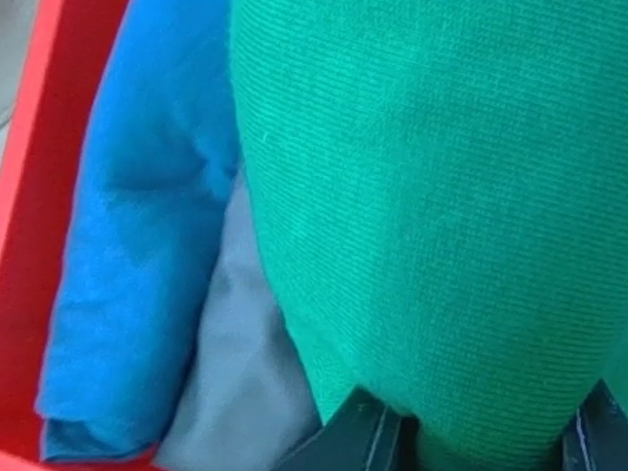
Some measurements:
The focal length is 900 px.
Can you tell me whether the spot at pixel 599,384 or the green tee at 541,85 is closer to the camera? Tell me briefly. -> Looks like the green tee at 541,85.
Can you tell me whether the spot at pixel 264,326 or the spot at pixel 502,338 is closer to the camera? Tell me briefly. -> Looks like the spot at pixel 502,338.
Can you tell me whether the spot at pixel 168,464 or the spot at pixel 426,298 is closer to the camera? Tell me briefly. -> Looks like the spot at pixel 426,298.
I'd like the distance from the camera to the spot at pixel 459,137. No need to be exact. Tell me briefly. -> Roughly 4 inches from the viewpoint.
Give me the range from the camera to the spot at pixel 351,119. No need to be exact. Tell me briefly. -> The spot at pixel 351,119 sits about 4 inches away.
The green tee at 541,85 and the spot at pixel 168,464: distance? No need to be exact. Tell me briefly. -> Just about 12 inches.
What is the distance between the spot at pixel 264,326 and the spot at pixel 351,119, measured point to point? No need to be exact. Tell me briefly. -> Best guess: 10 inches.
